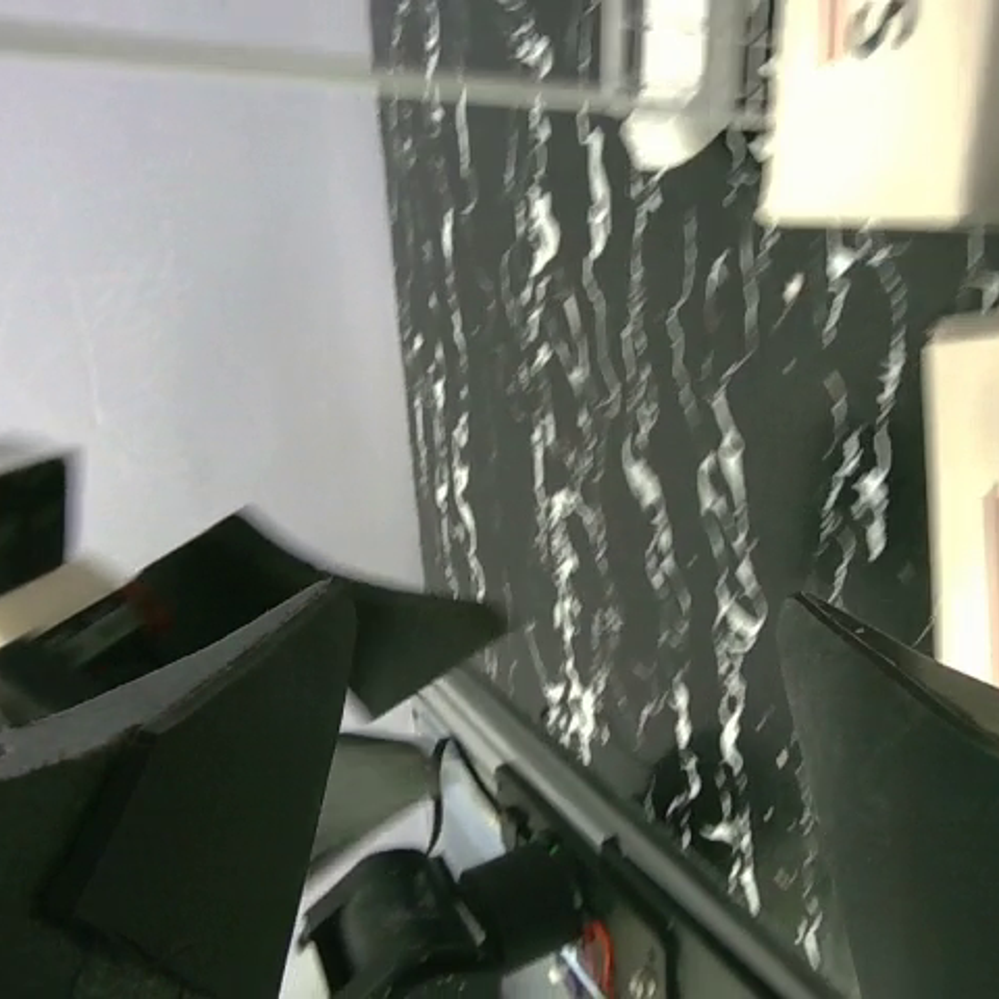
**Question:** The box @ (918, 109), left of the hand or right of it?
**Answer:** Right

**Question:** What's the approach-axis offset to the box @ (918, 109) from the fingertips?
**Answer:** 0.089 m

